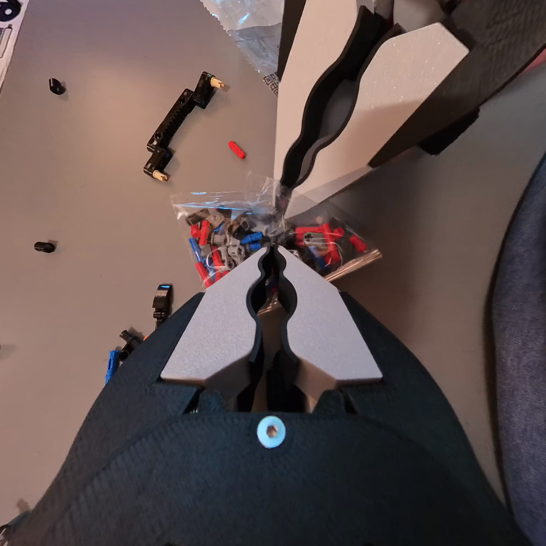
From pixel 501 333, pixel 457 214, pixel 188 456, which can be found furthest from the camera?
pixel 457 214

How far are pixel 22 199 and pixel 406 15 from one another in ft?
0.866

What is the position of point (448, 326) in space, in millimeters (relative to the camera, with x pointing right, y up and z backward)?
(105, -32, -137)

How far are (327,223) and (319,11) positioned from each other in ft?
0.292

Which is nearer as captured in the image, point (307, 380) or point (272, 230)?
point (307, 380)

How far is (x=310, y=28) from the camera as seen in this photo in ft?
0.300

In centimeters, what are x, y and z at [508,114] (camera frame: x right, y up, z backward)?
(15.6, 10.5, -15.2)

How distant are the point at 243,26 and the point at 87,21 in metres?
0.149

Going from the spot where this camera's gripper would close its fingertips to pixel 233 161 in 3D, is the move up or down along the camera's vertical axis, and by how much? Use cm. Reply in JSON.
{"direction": "up", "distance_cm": 6.5}

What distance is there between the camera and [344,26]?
8.4cm

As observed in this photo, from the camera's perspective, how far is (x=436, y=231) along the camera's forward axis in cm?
14.6

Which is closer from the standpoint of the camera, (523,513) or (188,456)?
(188,456)

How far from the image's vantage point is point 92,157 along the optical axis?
6.99 inches

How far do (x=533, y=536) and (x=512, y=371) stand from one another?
7.3cm

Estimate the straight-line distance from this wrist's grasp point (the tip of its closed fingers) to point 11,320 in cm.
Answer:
19.4

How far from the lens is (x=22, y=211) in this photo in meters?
0.176

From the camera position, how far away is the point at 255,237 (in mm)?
142

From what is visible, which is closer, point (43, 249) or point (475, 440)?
point (475, 440)

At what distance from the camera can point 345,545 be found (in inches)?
1.42

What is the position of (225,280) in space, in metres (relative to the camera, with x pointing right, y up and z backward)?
(-0.021, -0.003, -0.103)

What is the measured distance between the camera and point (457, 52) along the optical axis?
6.9 centimetres

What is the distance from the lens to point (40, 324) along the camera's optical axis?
162 millimetres

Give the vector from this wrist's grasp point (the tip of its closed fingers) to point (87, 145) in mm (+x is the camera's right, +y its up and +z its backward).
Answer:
(-146, 85, -28)

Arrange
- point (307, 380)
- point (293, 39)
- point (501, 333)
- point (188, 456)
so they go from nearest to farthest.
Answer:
point (188, 456)
point (307, 380)
point (293, 39)
point (501, 333)

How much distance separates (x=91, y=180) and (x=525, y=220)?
0.293 meters

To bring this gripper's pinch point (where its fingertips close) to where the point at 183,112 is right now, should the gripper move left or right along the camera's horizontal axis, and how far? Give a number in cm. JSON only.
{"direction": "left", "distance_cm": 6.7}

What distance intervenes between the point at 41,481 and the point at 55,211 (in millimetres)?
182
